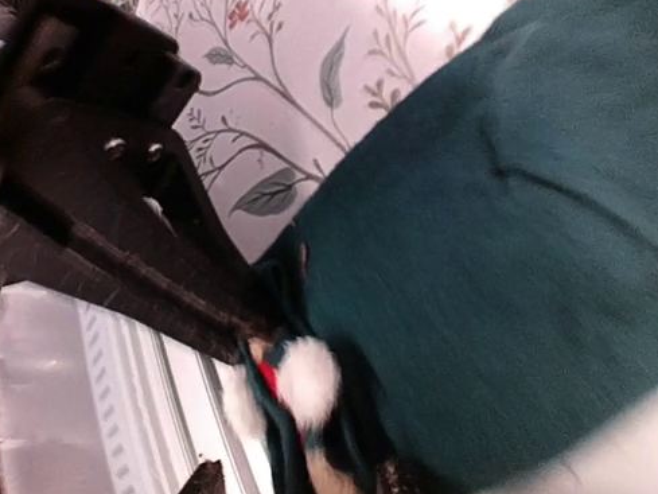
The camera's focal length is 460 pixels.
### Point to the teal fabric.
column 533, row 194

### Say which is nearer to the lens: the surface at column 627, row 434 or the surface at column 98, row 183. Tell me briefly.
The surface at column 627, row 434, I think.

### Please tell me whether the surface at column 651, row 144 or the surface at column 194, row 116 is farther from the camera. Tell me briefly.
The surface at column 194, row 116 is more distant.

